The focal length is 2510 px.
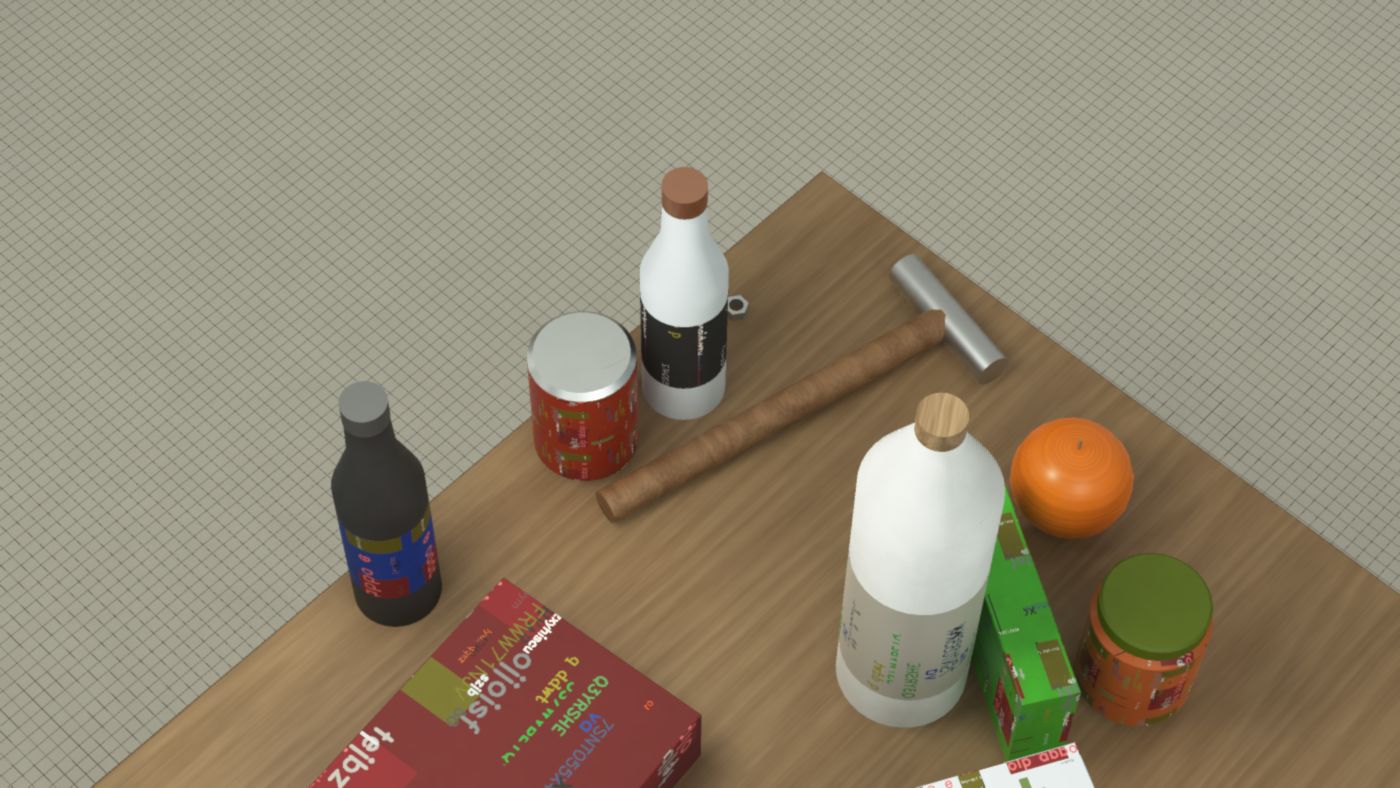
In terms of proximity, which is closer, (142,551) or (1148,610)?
(1148,610)

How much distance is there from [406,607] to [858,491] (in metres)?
0.358

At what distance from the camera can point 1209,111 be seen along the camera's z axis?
2.947 meters

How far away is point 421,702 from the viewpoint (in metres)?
1.598

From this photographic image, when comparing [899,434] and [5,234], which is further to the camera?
[5,234]

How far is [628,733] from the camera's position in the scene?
5.209ft

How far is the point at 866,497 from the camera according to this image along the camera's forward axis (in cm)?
147.7

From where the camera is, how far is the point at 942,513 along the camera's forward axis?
1.452 meters

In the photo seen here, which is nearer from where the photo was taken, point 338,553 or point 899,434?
point 899,434

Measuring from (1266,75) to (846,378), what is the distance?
4.505 feet

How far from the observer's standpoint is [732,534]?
1.739 meters

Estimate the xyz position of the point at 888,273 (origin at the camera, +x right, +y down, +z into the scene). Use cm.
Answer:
(14.0, -8.9, 186.4)

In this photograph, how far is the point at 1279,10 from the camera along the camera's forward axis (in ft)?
9.961

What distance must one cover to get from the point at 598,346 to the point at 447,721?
0.275 metres

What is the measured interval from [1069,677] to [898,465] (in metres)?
0.223

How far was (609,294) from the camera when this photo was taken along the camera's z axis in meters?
2.793

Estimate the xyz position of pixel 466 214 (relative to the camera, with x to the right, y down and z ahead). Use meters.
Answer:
(-0.265, -0.204, 2.854)
